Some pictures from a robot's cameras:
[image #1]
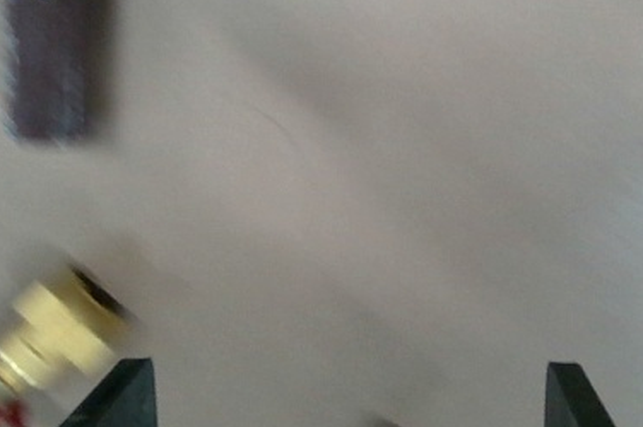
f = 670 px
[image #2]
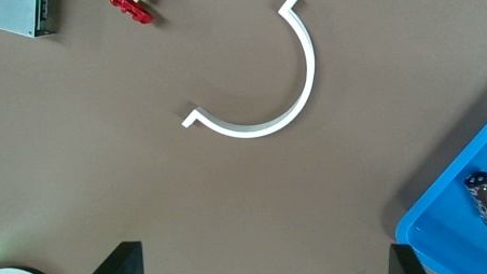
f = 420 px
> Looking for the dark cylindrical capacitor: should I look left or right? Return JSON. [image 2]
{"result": "right"}
